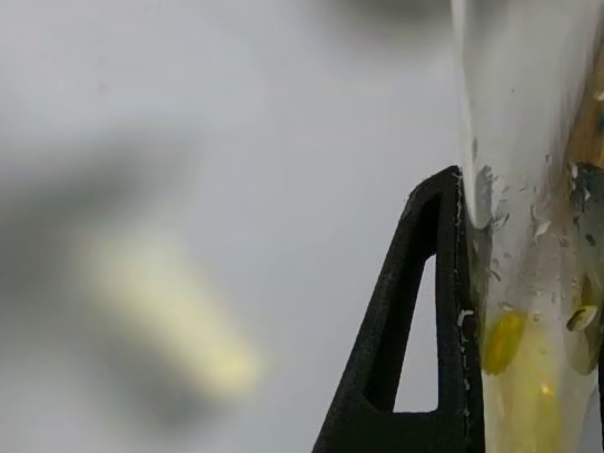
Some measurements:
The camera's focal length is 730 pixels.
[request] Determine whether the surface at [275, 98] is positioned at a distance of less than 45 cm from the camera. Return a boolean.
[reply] True
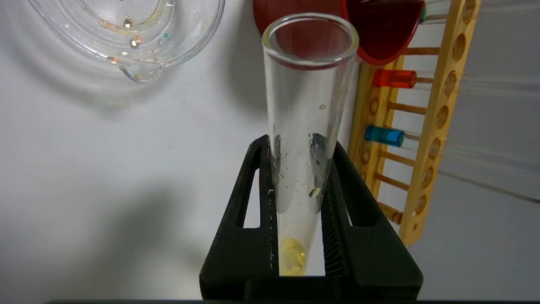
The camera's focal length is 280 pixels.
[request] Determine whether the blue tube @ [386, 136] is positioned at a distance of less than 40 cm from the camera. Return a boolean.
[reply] True
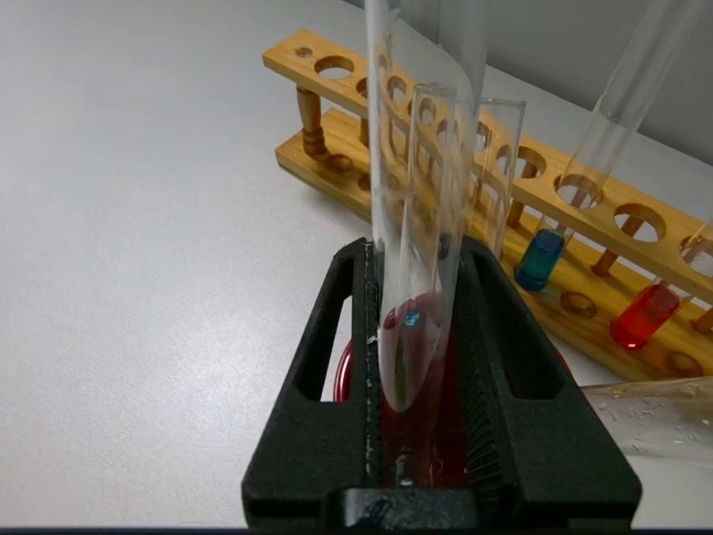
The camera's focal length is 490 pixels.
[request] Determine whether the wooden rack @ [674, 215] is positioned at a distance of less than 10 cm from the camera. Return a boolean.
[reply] False
